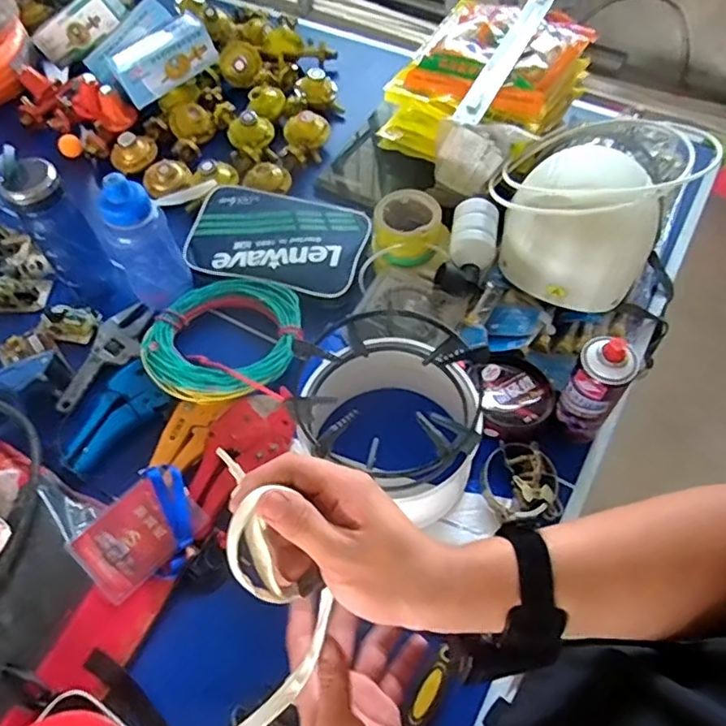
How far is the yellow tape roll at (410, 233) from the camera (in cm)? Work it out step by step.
Opposite edges: (410, 189), (410, 268)
Actual size parallel to the image plane: about 12.0 cm
Size in the image = 268 - 189 = 79 px
Focal length: about 600 px
Depth = focal length * actual size / size in the image = 600 * 12.0 / 79 = 91.1 cm
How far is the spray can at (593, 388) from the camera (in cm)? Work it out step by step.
Opposite edges: (626, 340), (565, 428)
Actual size parallel to the image plane: about 13.1 cm
Size in the image = sqrt((626 - 565)^2 + (428 - 340)^2) = 107 px
Depth = focal length * actual size / size in the image = 600 * 13.1 / 107 = 73.5 cm
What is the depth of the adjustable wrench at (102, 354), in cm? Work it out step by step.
Opposite edges: (130, 306), (71, 411)
Actual size parallel to the image plane: about 17.9 cm
Size in the image = sqrt((130 - 71)^2 + (411 - 306)^2) = 120 px
Depth = focal length * actual size / size in the image = 600 * 17.9 / 120 = 89.5 cm
